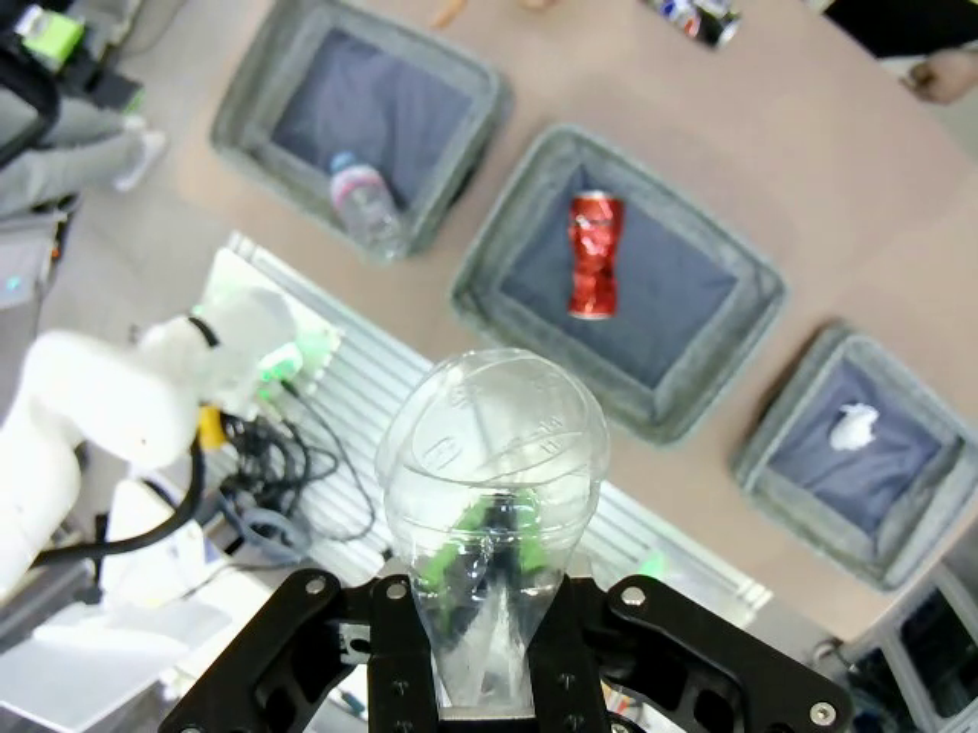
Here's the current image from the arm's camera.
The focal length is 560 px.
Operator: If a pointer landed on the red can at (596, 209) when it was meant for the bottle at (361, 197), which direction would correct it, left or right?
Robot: left
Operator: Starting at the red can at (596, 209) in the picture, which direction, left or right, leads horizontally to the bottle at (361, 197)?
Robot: left
